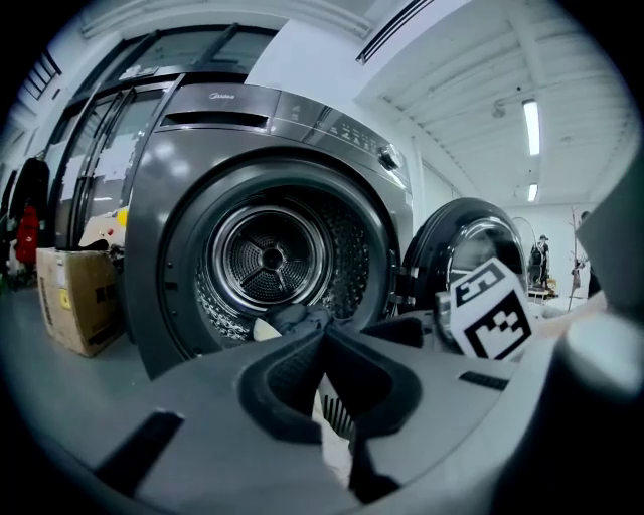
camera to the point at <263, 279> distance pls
664 mm
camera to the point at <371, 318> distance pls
339 mm
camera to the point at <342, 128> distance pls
251 mm
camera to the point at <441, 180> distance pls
2463 mm
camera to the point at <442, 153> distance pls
2101 mm
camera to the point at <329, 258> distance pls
744 mm
